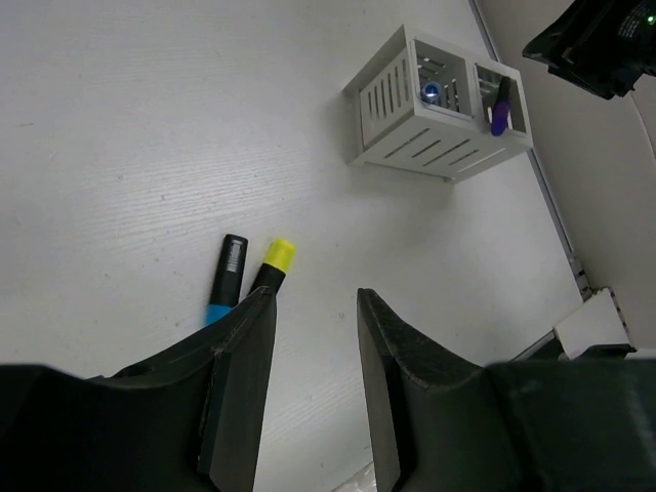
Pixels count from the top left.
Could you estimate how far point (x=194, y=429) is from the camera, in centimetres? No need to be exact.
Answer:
6 cm.
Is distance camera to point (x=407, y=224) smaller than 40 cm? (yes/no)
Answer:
No.
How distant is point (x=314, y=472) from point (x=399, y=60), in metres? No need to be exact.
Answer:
0.44 m.
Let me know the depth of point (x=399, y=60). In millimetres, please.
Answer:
427 mm.
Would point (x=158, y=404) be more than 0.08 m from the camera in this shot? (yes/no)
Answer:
No.
